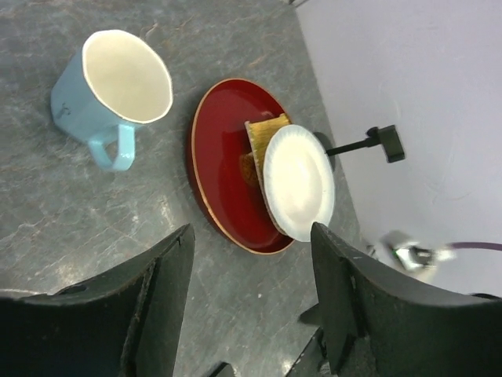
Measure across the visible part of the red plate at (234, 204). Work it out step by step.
True span ≈ 27.7 cm
Opposite edges: (233, 78), (242, 247)
Span in the image = √((242 − 233)² + (247 − 78)²) = 169 px
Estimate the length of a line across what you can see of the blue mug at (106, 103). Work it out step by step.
True span ≈ 11.4 cm
Opposite edges: (81, 141), (147, 44)
Span in the image = √((147 − 81)² + (141 − 44)²) = 117 px
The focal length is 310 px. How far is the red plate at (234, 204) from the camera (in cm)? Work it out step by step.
Distance = focal length × true span / span in the image = 310 × 27.7 / 169 = 50.8 cm
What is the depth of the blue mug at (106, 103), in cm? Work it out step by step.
Distance = focal length × true span / span in the image = 310 × 11.4 / 117 = 30.2 cm
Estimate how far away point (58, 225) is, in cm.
30.0
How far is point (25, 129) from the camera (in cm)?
29.3
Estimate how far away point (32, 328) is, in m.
0.04
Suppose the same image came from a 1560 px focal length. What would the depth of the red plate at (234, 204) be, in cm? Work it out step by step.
Distance = focal length × true span / span in the image = 1560 × 27.7 / 169 = 255.7 cm
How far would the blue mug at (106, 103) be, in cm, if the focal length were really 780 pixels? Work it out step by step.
Distance = focal length × true span / span in the image = 780 × 11.4 / 117 = 76.0 cm
